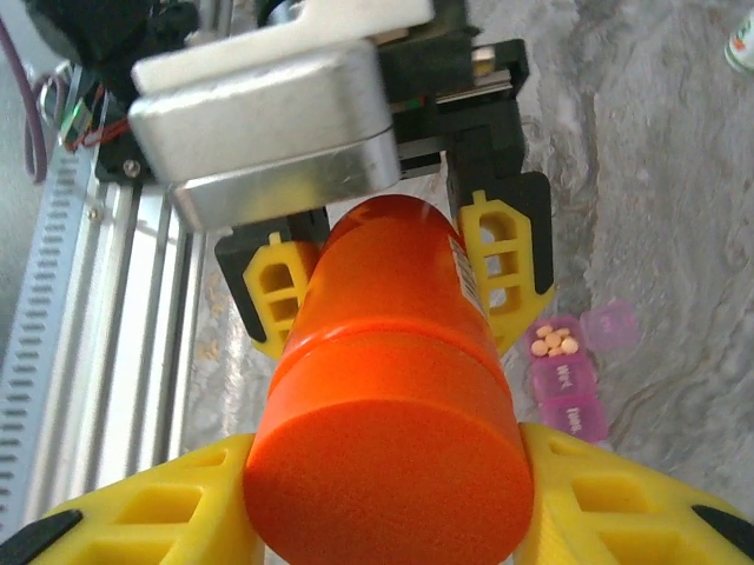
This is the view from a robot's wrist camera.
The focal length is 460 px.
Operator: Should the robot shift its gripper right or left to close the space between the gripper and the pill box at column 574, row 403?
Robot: right
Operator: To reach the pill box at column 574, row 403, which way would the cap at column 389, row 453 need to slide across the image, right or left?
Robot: right
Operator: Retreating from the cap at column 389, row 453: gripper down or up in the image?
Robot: down
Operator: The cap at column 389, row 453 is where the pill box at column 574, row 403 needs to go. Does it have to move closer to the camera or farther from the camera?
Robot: closer
